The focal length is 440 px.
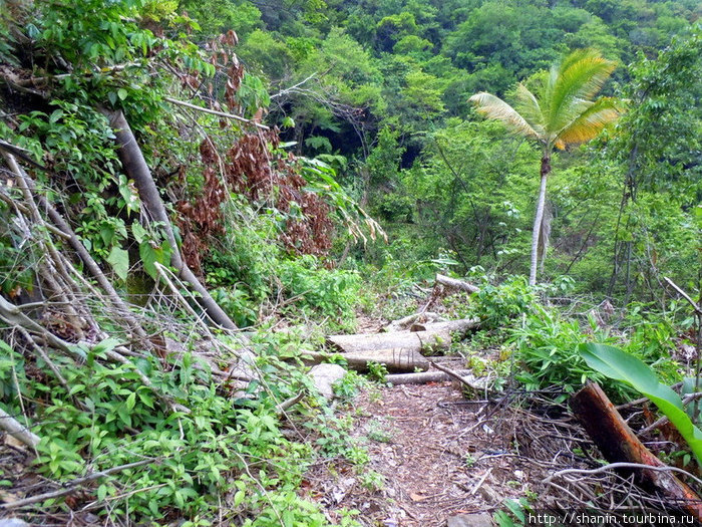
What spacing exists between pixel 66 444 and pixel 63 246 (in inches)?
63.2

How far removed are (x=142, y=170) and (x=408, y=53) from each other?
24594mm

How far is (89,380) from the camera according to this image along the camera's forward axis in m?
2.11

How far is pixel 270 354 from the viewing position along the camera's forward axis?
2.97 metres

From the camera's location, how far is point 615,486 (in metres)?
2.22

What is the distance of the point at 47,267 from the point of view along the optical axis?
96.5 inches

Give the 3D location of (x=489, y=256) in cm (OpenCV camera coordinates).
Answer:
(462, -23, 1454)

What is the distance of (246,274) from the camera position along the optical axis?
492cm

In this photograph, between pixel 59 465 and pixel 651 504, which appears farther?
pixel 651 504

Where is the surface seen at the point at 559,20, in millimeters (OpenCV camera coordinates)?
(12246, -14282, 25734)

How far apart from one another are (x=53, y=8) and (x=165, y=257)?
73.4 inches

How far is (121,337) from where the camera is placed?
2.63m

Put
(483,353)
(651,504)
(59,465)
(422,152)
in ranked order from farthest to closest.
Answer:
1. (422,152)
2. (483,353)
3. (651,504)
4. (59,465)

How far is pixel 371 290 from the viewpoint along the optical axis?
7.89 m

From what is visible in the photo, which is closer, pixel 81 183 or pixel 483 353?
pixel 81 183

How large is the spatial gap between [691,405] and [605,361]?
0.62m

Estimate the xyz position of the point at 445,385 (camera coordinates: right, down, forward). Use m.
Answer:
(0.84, 1.08, 3.87)

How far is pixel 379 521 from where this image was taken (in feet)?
7.33

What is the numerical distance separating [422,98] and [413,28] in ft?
30.8

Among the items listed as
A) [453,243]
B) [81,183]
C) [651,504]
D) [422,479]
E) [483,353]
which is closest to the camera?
[651,504]

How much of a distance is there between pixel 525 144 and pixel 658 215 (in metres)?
6.48

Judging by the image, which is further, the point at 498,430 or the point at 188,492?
the point at 498,430

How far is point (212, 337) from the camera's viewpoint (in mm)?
2748
